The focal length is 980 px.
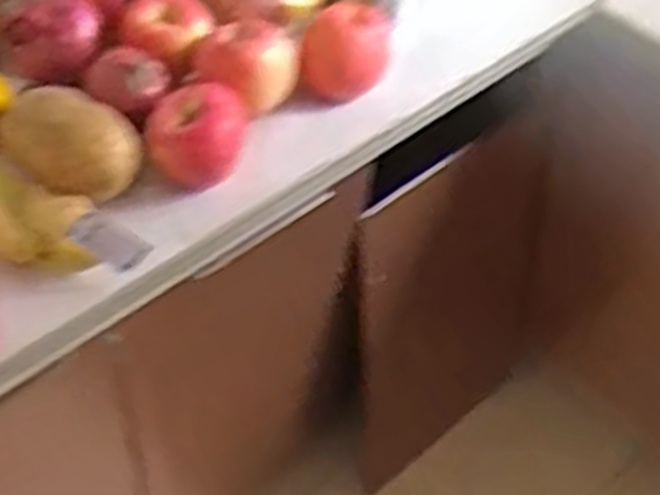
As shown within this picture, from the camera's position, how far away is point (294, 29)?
1064 millimetres

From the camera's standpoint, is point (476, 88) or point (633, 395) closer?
point (476, 88)

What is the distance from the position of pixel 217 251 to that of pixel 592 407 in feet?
3.02

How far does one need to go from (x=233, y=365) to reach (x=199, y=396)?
65 millimetres

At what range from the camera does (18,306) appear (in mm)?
806

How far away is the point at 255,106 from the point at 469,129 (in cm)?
32.5

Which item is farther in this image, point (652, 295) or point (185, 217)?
point (652, 295)

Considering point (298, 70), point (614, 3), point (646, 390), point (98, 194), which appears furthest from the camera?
point (646, 390)

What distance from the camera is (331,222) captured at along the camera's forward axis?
1181 mm

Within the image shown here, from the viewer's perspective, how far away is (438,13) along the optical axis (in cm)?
118.2

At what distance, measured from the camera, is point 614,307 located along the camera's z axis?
162.8cm

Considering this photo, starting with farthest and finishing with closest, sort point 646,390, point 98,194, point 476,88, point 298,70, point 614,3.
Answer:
point 646,390
point 614,3
point 476,88
point 298,70
point 98,194

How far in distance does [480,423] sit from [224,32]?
94.5 cm

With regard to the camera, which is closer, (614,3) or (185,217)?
(185,217)

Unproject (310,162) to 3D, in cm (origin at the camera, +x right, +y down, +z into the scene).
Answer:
(-1.9, -8.4, 97.2)

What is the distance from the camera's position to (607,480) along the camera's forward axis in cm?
157.9

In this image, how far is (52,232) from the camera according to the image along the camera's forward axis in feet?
2.76

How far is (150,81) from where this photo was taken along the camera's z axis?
36.73 inches

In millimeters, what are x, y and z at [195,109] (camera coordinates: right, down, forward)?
(-121, -124, 879)

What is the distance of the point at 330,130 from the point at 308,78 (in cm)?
5.8

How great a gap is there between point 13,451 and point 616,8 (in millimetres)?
940

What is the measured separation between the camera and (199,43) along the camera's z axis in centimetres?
95.2

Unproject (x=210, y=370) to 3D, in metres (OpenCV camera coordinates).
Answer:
(-0.160, 0.165, 1.300)
